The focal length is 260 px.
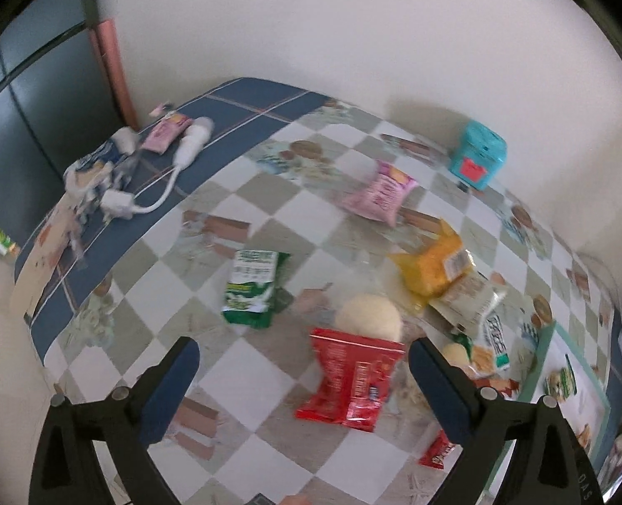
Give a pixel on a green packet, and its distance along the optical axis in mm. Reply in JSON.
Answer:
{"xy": [251, 287], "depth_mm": 221}

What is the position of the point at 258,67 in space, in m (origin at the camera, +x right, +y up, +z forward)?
(-0.125, 0.469, 0.512)

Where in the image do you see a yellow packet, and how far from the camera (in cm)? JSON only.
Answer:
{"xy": [432, 264], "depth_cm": 22.7}

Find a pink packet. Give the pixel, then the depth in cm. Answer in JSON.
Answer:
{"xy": [380, 192], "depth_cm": 27.9}

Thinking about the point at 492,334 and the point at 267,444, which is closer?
the point at 267,444

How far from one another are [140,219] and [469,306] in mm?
404

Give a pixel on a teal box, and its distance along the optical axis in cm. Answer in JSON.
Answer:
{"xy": [478, 154], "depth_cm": 30.8}

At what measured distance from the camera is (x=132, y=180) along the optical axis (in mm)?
324

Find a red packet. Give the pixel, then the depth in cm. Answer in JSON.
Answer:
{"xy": [351, 383], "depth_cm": 16.7}

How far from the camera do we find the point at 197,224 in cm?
28.4

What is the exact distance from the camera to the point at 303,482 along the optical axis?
152mm

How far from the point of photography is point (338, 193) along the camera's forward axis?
1.059 feet

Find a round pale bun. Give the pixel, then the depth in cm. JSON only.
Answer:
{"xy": [370, 319], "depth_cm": 19.9}

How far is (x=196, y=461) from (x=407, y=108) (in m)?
0.597

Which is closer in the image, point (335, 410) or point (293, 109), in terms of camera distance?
point (335, 410)

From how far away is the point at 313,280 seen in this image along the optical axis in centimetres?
25.6

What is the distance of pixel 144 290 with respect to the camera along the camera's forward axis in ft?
0.773

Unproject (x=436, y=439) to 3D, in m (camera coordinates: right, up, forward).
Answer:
(0.124, -0.177, 0.174)

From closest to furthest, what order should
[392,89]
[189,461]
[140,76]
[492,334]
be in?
[189,461]
[492,334]
[392,89]
[140,76]

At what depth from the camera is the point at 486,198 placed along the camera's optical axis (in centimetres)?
35.2

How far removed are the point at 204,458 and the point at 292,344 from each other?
0.459ft

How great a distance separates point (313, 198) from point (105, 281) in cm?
28.3

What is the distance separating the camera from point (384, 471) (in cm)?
15.9
